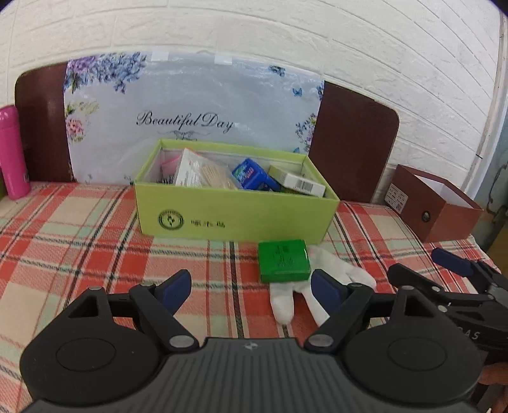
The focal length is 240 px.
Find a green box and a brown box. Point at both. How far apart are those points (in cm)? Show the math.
Green box: pixel (283, 260), depth ≈ 28.9 cm
Brown box: pixel (432, 207), depth ≈ 39.5 cm
Gap in the image plane ≈ 35.7 cm
Depth gap = 39.5 - 28.9 = 10.6 cm
Distance = sqrt(gap in the image plane^2 + depth gap^2) = sqrt(35.7^2 + 10.6^2) = 37.2 cm
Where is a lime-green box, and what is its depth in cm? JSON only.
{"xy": [171, 211], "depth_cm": 29.3}
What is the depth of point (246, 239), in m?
0.339
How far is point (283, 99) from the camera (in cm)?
37.8
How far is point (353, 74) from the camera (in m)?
0.380
